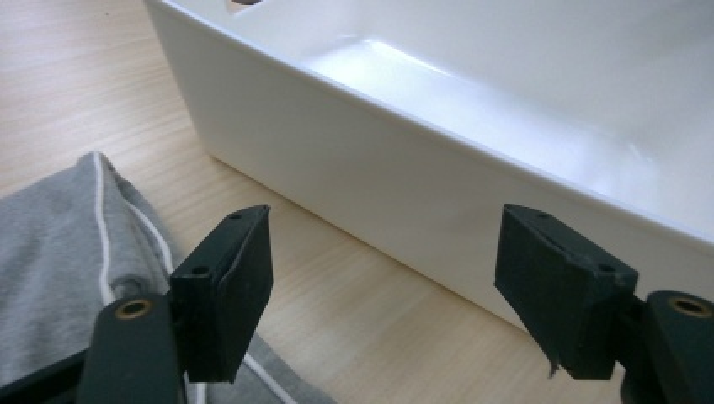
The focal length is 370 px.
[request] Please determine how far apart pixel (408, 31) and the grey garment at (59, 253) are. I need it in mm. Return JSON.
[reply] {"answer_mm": 276}
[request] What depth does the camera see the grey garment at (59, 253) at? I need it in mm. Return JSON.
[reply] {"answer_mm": 140}
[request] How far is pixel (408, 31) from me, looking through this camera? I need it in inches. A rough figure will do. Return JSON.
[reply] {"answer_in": 12}
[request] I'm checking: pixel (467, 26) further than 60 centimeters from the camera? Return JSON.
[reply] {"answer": false}
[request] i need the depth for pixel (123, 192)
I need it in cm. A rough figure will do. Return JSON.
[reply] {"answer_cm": 17}
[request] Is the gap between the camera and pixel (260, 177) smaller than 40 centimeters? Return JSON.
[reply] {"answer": true}
